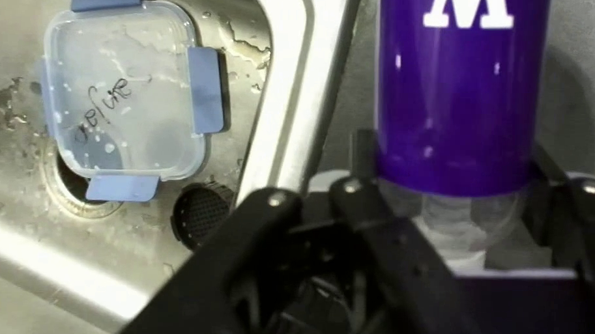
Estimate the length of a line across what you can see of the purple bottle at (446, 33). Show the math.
True span ≈ 4.6 cm
Opposite edges: (379, 31), (545, 36)
Span in the image = √((545 - 379)² + (36 - 31)²) = 166 px
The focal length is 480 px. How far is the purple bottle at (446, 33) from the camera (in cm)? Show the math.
Distance from the camera = focal length × true span / span in the image = 480 × 4.6 / 166 = 13.3 cm
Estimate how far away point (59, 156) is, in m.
0.514
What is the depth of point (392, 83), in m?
0.137
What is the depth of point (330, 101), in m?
0.287
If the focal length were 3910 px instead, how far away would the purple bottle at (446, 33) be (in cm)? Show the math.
Distance from the camera = focal length × true span / span in the image = 3910 × 4.6 / 166 = 108.3 cm
